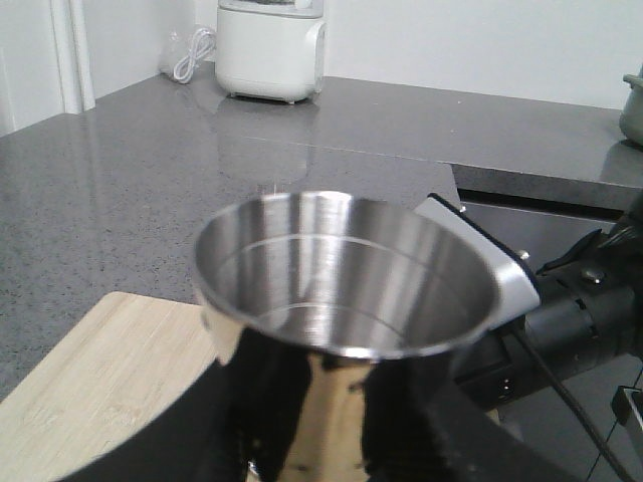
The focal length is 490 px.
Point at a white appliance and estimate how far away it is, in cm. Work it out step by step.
Position in the image: (268, 39)
Opposite edges: (217, 47), (322, 52)
Apparent span = √((322 − 217)² + (52 − 47)²) = 105 px
Actual span ≈ 20.4 cm
Distance = focal length × actual span ÷ apparent span = 490 × 20.4 ÷ 105 = 95.2 cm
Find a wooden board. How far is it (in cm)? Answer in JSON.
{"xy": [137, 350], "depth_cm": 31.9}
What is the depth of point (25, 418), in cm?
26.7
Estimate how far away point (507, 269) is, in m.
0.20
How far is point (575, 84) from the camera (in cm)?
125.8
